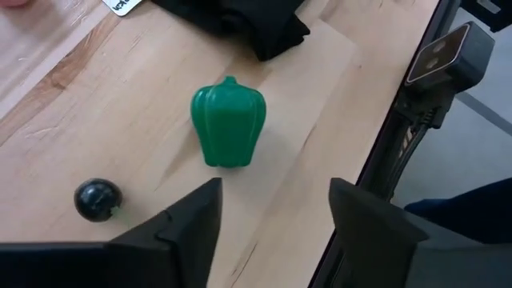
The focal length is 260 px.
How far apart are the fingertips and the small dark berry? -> about 0.108 m
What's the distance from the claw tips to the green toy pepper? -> about 0.059 m
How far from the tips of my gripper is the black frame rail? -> about 0.143 m
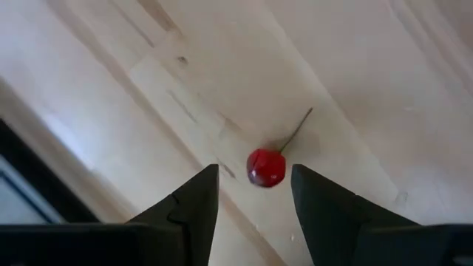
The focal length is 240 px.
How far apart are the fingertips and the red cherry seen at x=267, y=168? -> about 0.024 m
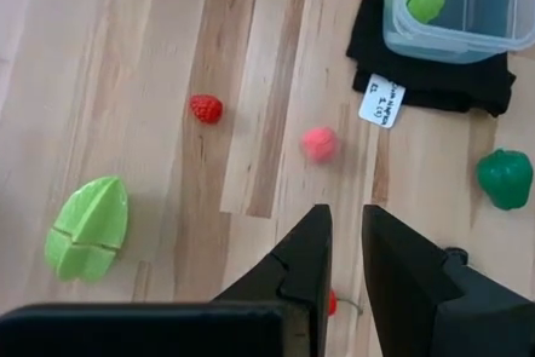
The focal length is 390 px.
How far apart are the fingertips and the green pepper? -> about 0.288 m
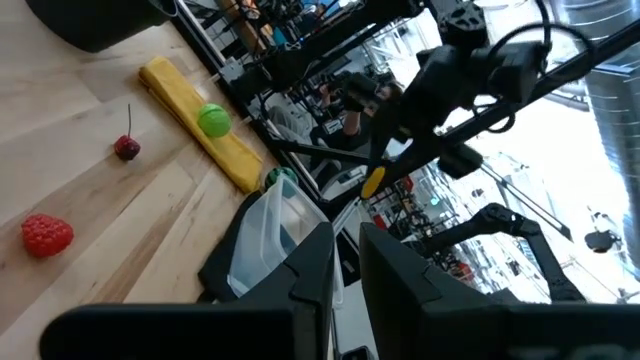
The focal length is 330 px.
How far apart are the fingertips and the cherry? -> about 0.290 m
